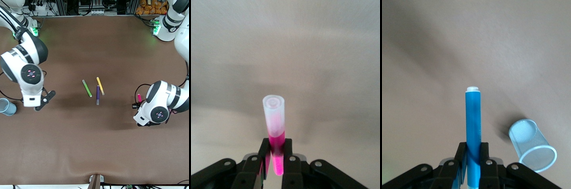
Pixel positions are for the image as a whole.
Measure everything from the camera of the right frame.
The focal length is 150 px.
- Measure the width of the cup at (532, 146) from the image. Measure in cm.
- 7.5 cm
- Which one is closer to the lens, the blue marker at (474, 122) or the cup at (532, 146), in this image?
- the blue marker
